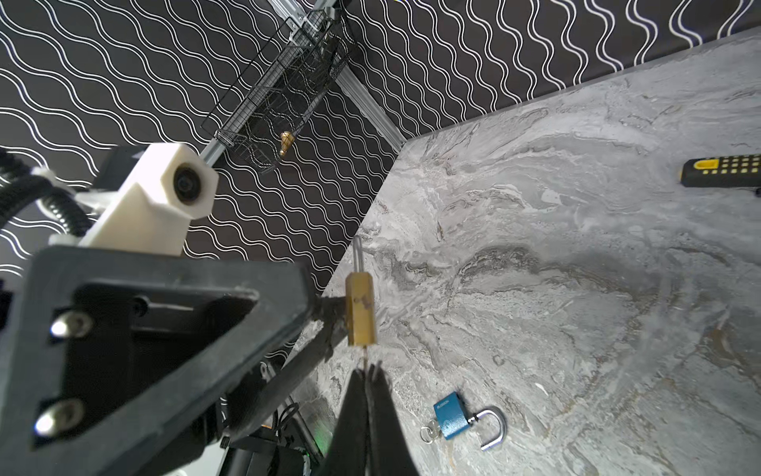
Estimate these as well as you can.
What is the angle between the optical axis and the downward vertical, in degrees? 57
